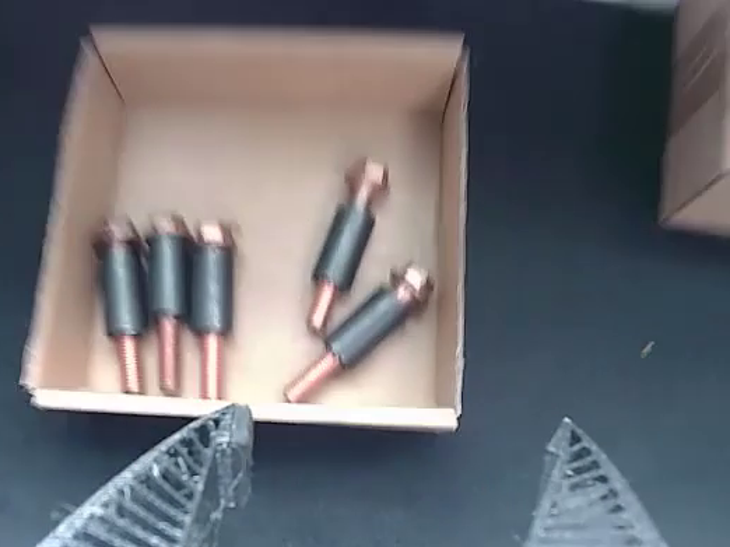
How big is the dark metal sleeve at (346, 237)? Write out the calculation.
Physical size ≈ 3.3 cm
Edges: (331, 280), (357, 209)
Size in the image = sqrt((357 - 331)^2 + (280 - 209)^2) = 76 px
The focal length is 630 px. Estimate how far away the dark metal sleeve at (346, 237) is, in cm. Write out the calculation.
Depth = focal length * physical size / size in the image = 630 * 3.3 / 76 = 27.4 cm
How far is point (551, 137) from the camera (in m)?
0.289
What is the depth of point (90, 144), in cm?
27.0
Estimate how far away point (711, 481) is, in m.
0.253
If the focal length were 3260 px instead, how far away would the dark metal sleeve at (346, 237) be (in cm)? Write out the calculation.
Depth = focal length * physical size / size in the image = 3260 * 3.3 / 76 = 141.6 cm
